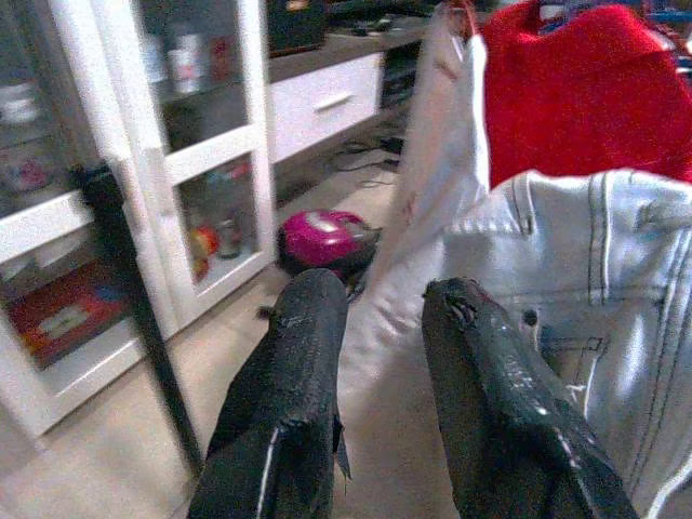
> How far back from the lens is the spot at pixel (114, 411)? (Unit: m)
0.918 m
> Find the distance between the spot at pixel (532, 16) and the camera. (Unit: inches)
18.6 in
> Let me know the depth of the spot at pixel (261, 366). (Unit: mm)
67 mm
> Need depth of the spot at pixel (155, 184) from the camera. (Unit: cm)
84.6 cm
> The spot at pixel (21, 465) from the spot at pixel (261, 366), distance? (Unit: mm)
1052 mm
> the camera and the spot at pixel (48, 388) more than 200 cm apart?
no
